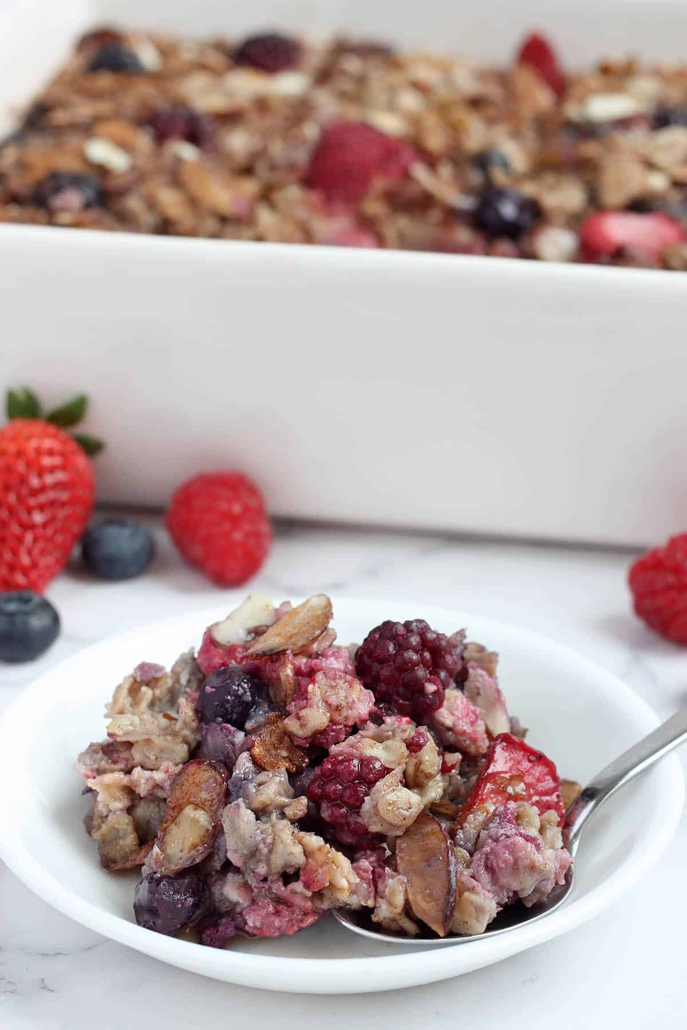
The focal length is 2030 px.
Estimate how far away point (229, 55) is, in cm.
60.5
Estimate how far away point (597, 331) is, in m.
0.45
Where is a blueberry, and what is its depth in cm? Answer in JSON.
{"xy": [169, 901], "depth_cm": 32.7}
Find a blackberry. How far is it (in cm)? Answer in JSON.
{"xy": [408, 668], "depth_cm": 35.1}
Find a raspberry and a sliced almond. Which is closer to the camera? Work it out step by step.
Raspberry: at (220, 526), depth ≈ 45.8 cm
Sliced almond: at (429, 871), depth ≈ 32.6 cm
Comparison: 32.6 < 45.8
Closer to the camera: sliced almond
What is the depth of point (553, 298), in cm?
44.1
